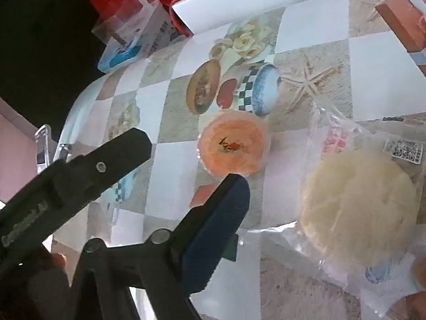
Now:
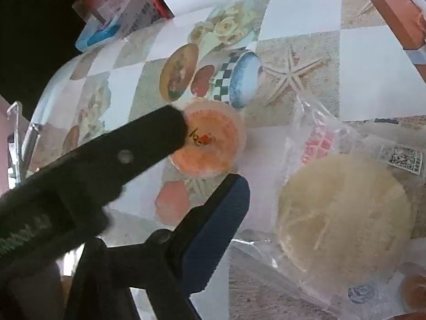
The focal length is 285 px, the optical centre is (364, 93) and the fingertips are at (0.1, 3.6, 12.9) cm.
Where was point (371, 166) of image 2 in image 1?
[379, 159]
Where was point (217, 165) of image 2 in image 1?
[245, 168]
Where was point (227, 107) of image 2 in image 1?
[252, 116]
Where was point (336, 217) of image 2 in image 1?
[349, 205]
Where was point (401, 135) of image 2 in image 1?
[406, 130]
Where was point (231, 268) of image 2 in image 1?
[262, 256]
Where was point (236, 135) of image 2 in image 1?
[261, 140]
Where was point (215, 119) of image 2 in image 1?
[242, 127]
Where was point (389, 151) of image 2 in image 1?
[393, 144]
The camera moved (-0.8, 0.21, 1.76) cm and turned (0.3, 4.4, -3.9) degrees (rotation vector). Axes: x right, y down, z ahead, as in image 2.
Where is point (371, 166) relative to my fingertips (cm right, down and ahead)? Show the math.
Match in image 1: (379, 159)
Lens distortion: small
With the camera's turn undone = (379, 159) rotated by (-0.3, -4.4, 3.9) degrees = (353, 161)
Shift in x = 353 - 371 = -18 px
Pixels from centre = 353 - 364 = -11 px
Depth = (focal length × move right - pixels from centre × move ahead) / shift = (285 × (-0.8) - (-11) × 1.76) / (-18) = (-228 - (-19.36)) / (-18) = -208.64 / (-18) = 11.6 cm
Right of the camera = (x - centre x) × depth / focal length = (371 - 364) × 11.6 / 285 = 0.3 cm
Down from the camera = (y - centre y) × depth / focal length = (166 - 93) × 11.6 / 285 = 3.0 cm
Offset = (right, down, depth) - fingertips = (0.3, 3.0, 11.6) - (0.1, 3.6, 12.9) = (0.2, -0.6, -1.3) cm
Between the fingers? yes
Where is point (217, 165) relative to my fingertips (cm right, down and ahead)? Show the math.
Match in image 1: (245, 168)
Lens distortion: too large to triangulate
Depth ≈ 14.1 cm
Right of the camera ≈ -8.3 cm
Down from the camera ≈ 4.1 cm
Offset = (right, down, depth) - fingertips = (-8.3, 4.1, 14.1) - (0.1, 3.6, 12.9) = (-8.4, 0.5, 1.2) cm
Between the fingers? no
